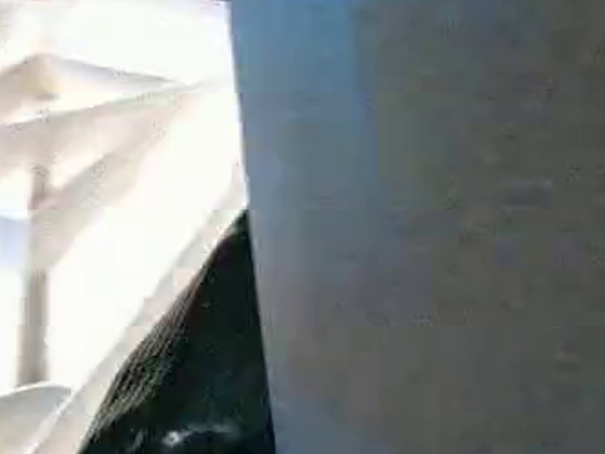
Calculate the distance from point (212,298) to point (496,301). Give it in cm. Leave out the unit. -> 3
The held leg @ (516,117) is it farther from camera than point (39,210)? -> No
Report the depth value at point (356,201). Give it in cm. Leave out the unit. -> 5
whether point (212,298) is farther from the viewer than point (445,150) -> Yes
